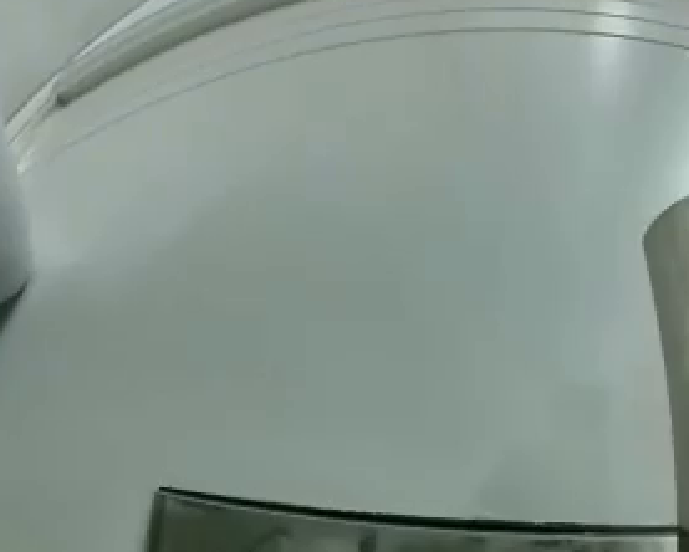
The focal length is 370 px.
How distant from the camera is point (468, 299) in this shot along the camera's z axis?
0.161 meters

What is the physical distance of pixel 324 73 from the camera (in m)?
0.362

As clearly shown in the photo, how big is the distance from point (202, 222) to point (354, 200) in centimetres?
10.5

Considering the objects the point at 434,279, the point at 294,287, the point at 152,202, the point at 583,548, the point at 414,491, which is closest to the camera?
the point at 583,548

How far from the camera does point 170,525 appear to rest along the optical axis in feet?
0.448

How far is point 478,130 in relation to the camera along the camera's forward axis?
24.0 cm

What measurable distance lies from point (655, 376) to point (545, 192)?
0.374ft

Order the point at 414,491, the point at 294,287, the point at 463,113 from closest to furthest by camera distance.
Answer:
the point at 414,491 → the point at 294,287 → the point at 463,113

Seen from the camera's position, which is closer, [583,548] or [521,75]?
[583,548]

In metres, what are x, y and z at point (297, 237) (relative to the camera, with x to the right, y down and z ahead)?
(-0.026, -0.022, 0.220)

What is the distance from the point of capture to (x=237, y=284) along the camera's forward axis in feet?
0.696

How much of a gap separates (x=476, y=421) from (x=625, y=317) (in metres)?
0.081

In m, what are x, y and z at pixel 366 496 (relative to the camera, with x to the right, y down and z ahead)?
(0.006, 0.079, 0.121)

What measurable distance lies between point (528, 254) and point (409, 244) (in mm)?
58

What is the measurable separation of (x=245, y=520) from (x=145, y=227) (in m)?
0.231

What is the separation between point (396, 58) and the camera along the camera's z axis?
0.346 meters

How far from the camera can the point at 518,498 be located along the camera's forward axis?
0.103 meters

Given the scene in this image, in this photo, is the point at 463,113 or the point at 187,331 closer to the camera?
the point at 187,331

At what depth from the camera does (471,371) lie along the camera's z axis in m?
0.139

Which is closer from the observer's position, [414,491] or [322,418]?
[414,491]

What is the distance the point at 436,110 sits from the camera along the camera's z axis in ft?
0.876

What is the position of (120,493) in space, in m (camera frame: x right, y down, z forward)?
(-0.115, 0.096, 0.157)

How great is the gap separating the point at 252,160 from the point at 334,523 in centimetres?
25.3
